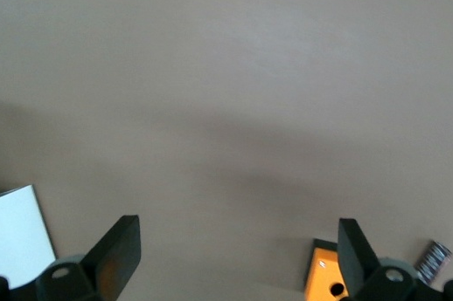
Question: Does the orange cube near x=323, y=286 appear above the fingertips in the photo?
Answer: no

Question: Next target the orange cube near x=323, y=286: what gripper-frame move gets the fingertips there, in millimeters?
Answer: 96 right, 235 down, 286 forward

